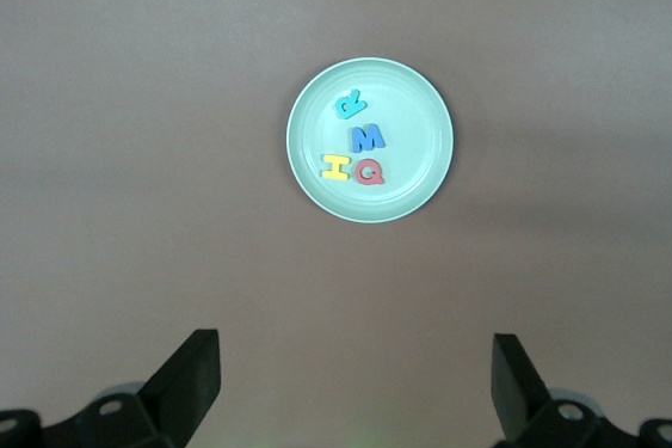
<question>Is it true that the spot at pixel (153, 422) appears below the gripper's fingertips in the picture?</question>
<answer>yes</answer>
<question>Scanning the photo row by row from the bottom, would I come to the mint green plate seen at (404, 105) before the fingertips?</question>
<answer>no</answer>
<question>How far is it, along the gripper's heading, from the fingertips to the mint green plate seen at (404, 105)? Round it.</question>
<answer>16 inches</answer>
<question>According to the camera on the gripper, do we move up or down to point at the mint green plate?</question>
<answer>up</answer>
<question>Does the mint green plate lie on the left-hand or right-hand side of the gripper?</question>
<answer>right</answer>
